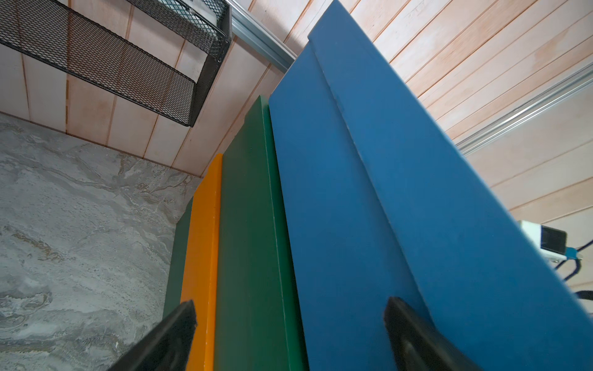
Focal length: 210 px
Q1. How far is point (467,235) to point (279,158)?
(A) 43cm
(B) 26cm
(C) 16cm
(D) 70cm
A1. C

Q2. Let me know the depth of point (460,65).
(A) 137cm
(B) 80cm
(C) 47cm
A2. C

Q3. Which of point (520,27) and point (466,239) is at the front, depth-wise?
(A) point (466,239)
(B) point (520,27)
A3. A

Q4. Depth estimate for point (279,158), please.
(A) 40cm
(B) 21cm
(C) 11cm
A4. B

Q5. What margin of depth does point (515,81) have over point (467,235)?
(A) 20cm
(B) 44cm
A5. B

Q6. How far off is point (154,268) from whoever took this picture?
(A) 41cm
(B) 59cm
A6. A

